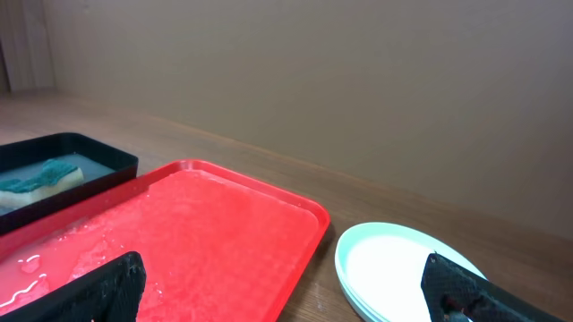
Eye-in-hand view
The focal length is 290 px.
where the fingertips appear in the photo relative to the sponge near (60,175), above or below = Below
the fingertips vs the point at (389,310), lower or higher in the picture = Higher
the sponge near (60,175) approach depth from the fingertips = 28.9 centimeters
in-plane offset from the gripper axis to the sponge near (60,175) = Left by 32.1 centimeters / down by 12.0 centimeters
